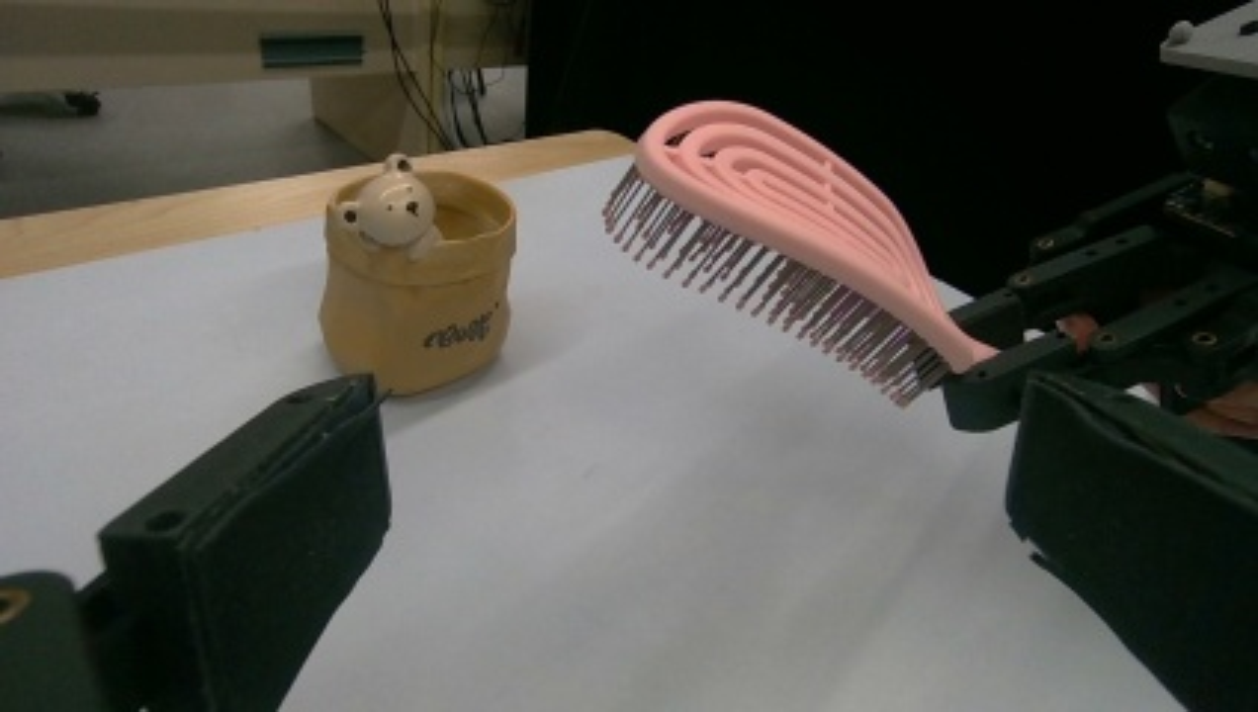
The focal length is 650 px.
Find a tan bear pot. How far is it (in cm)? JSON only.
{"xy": [413, 312], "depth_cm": 26.3}
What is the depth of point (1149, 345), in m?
0.189
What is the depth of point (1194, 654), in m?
0.065
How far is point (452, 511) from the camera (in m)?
0.250
